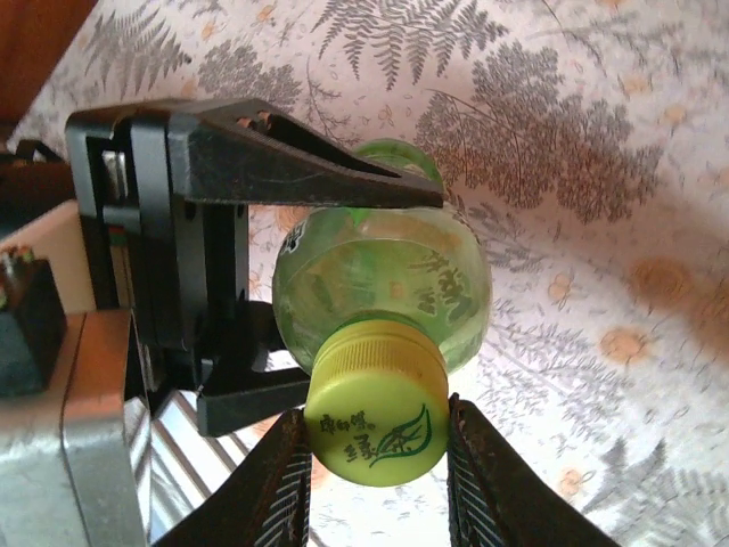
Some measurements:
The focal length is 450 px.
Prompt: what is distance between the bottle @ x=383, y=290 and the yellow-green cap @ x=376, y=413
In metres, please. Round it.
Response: ~0.03 m

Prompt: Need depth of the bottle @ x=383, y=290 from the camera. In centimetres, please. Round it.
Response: Roughly 11 cm from the viewpoint.

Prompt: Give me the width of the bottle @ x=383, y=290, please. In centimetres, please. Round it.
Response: 5 cm or so.

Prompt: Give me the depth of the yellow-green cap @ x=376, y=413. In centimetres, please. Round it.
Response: Approximately 8 cm.

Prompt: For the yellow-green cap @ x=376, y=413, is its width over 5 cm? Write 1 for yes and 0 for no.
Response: 0

